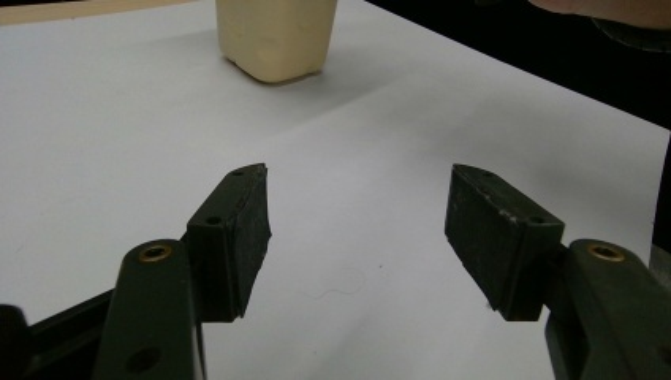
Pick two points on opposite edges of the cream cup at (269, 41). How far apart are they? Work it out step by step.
True span ~ 9.7 cm
Endpoints: (219, 41), (328, 41)
Span in the image = 328 - 219 = 109 px
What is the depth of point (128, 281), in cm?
6.3
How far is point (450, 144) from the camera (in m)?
0.29
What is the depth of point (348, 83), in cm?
33.2
